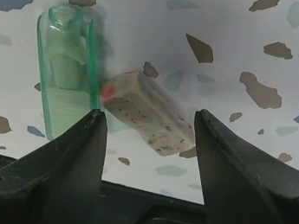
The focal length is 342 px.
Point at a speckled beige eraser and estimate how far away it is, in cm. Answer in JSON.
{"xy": [147, 112], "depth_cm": 15.5}
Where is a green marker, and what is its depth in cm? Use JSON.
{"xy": [66, 69], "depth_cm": 13.6}
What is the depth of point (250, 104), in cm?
16.4
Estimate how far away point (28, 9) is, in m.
0.129
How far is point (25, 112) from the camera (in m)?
0.179
